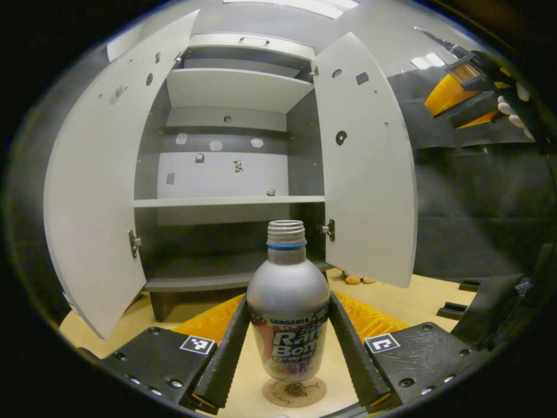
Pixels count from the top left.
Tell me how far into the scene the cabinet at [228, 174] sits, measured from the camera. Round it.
I'd estimate 64cm.
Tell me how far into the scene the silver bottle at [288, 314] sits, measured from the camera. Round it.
I'd estimate 9cm.
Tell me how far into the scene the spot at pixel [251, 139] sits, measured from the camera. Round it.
I'd estimate 67cm.
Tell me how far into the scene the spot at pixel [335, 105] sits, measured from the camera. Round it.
I'd estimate 40cm.
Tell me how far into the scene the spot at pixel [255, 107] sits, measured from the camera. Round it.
I'd estimate 65cm.
